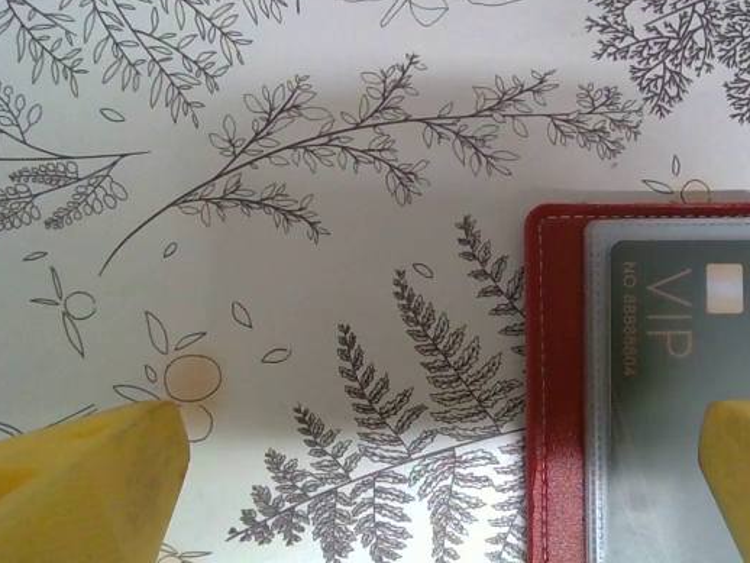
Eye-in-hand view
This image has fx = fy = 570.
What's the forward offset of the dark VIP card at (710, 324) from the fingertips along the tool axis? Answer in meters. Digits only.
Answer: 0.032
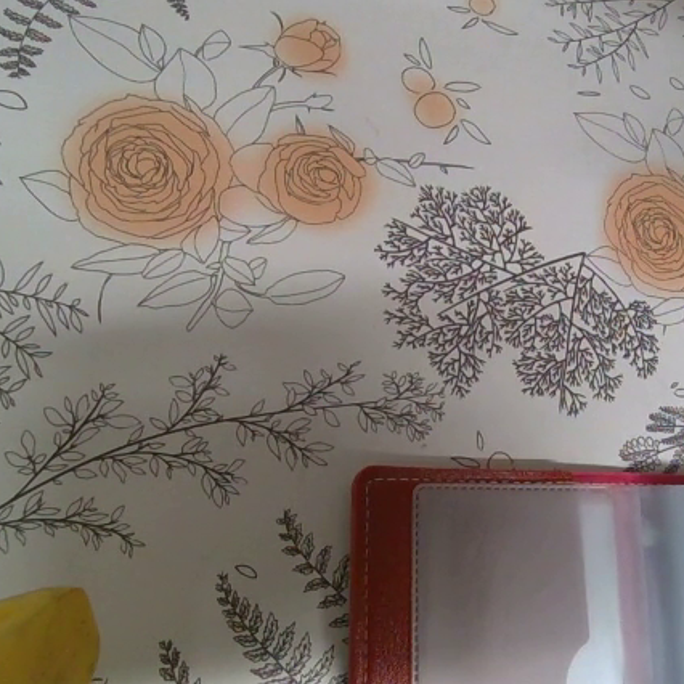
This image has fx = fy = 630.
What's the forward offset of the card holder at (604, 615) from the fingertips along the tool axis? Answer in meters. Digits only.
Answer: 0.048
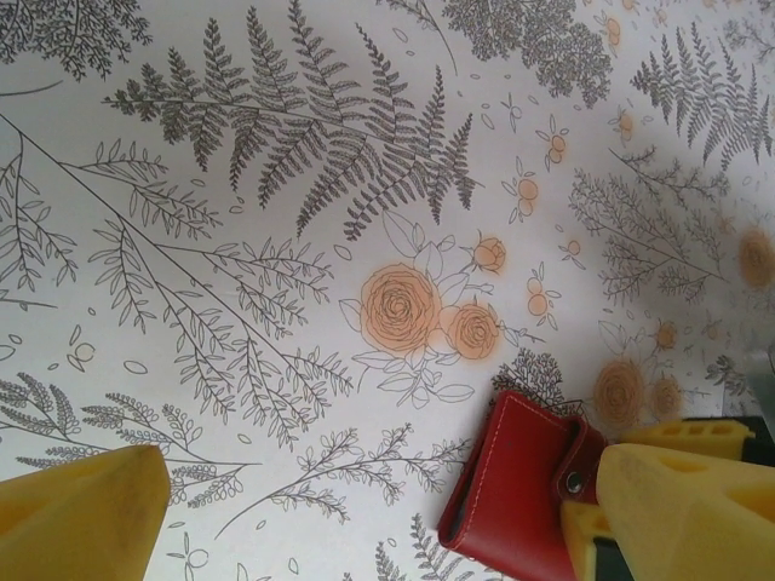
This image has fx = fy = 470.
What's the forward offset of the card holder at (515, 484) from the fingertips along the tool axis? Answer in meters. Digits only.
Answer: 0.086
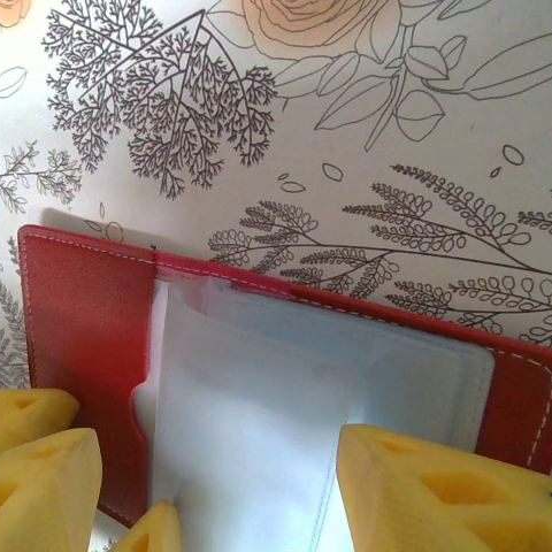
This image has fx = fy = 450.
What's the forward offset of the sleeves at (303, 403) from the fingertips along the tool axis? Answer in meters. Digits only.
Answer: 0.019
